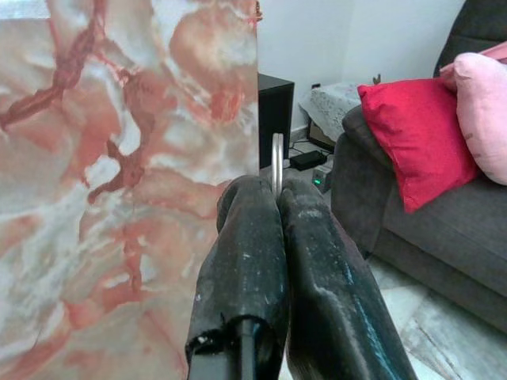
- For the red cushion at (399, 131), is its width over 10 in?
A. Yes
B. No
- B
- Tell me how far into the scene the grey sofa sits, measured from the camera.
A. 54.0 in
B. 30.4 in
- B
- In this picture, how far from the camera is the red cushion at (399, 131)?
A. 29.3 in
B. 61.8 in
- A
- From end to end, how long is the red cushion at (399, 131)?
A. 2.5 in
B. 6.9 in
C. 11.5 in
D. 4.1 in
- C
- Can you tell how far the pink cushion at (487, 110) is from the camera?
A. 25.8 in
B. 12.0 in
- A
